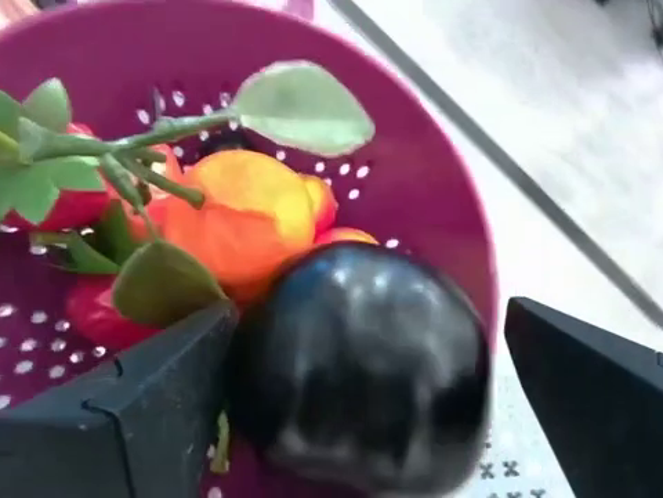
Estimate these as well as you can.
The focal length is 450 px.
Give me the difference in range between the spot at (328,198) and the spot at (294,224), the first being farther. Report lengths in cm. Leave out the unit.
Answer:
2.2
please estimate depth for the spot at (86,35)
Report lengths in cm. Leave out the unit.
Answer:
12.2
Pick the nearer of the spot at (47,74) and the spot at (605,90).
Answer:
spot at (47,74)
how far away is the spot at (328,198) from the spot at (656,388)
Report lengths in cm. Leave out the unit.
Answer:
10.0
